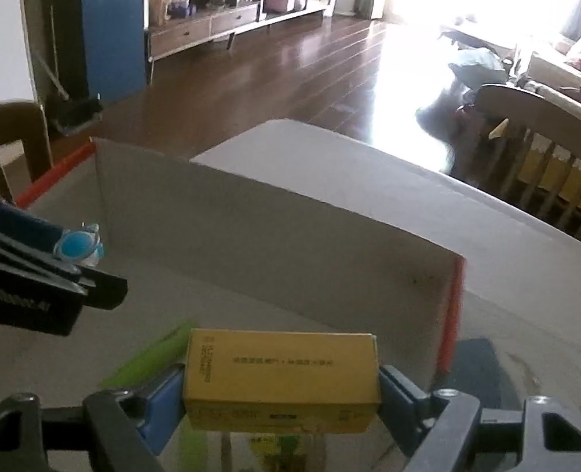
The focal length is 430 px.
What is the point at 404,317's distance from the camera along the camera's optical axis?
0.969 ft

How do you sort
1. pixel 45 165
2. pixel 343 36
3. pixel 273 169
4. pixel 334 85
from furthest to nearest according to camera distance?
pixel 343 36, pixel 334 85, pixel 45 165, pixel 273 169

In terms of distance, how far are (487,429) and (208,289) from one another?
0.285 m

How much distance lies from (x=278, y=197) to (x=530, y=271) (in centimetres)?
30.3

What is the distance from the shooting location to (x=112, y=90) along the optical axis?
209.7cm

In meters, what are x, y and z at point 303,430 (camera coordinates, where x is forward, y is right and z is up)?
(0.132, 0.004, -0.063)

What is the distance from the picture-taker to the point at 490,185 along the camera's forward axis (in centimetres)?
173.2

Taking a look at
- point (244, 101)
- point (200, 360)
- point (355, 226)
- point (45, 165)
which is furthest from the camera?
point (244, 101)

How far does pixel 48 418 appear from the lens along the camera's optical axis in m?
0.079

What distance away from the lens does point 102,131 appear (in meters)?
1.987

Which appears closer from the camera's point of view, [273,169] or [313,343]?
[313,343]

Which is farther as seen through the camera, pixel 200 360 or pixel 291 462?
pixel 291 462

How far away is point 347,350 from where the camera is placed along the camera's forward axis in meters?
0.137

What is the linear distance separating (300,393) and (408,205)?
373 millimetres

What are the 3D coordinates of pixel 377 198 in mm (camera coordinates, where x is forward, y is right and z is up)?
(470, 96, 42)

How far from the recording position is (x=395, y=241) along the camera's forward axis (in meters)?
0.264

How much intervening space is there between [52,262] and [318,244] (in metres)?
0.177

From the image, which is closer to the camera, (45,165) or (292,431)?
(292,431)

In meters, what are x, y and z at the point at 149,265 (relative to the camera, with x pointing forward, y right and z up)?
(0.355, -0.120, -0.024)

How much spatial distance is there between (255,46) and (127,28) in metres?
1.348

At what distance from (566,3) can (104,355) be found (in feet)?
15.985

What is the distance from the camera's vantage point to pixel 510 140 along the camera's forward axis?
168.8 centimetres

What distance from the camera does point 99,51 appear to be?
1.888 meters
